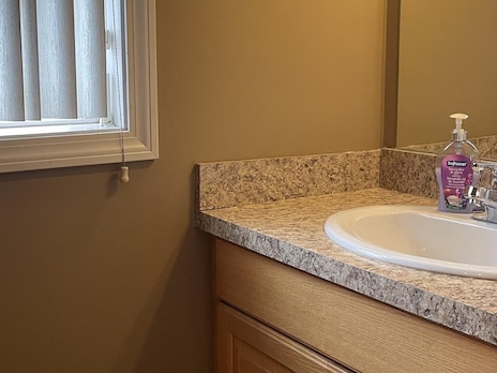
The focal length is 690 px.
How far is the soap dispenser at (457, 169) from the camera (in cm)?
149.3
